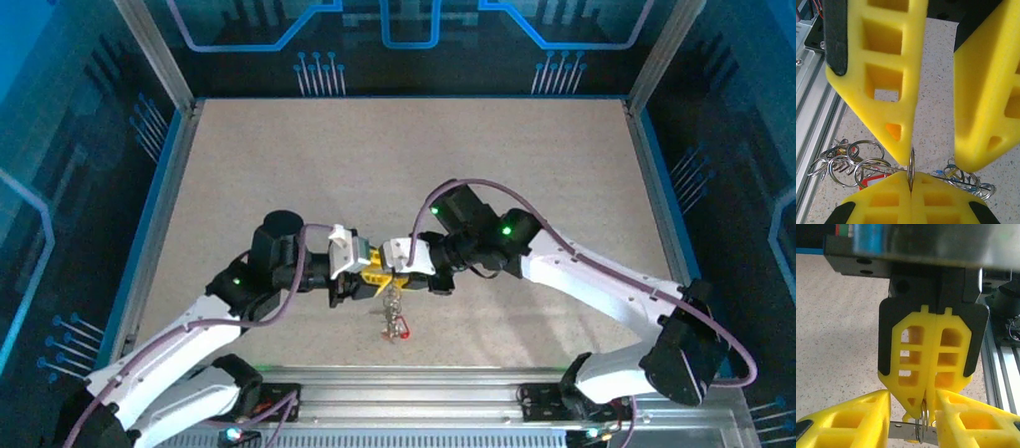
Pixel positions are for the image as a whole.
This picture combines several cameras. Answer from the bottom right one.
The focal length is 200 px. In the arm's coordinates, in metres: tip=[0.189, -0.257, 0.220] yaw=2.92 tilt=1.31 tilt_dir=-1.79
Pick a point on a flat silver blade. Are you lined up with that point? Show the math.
Flat silver blade: at (899, 430)
Going straight down, the gripper lands at: (912, 418)
Gap right in the image: about -0.008 m
Gap up in the image: about 0.002 m
Image right, in the arm's axes = (cos(yaw), sin(yaw)) = (cos(2.92), sin(2.92)) = (-0.976, 0.220)
Image up, in the arm's axes = (-sin(yaw), cos(yaw)) = (-0.220, -0.976)
Move = gap right * image right + gap up * image up = -0.008 * (-0.976, 0.220) + 0.002 * (-0.220, -0.976) = (0.007, -0.004) m
Goal = tip + move = (0.189, -0.257) + (0.007, -0.004) = (0.196, -0.261) m
Distance to move = sqrt(0.007^2 + (-0.004)^2) = 0.008 m
Lined up (within 0.02 m)? 0.008 < 0.02, so yes
